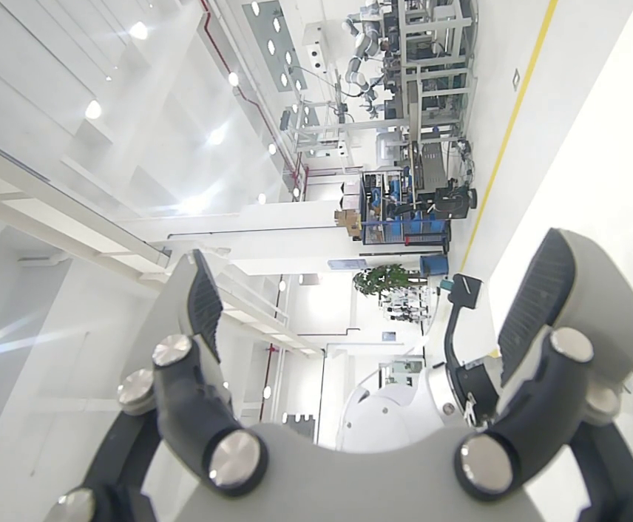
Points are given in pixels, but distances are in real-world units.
range the spot at pixel column 425, row 375 to the spot at pixel column 231, row 7 ... 7.88m.
the spot at pixel column 231, row 7 behind the spot at pixel column 73, row 383 (depth) ... 1.36m.
the spot at pixel column 222, row 111 z-depth ... 6.27m.
the spot at pixel column 348, row 78 depth from viewpoint ... 3.52m.
camera range to the spot at pixel column 425, row 375 ... 0.36m.
